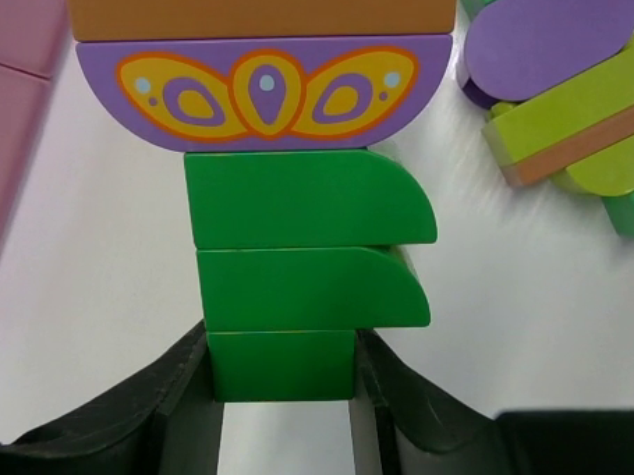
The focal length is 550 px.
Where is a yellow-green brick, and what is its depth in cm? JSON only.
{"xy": [524, 130], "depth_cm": 20.4}
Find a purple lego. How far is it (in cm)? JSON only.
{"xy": [571, 18], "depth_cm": 19.6}
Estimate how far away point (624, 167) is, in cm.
19.9
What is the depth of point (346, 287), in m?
0.116
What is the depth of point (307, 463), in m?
0.267
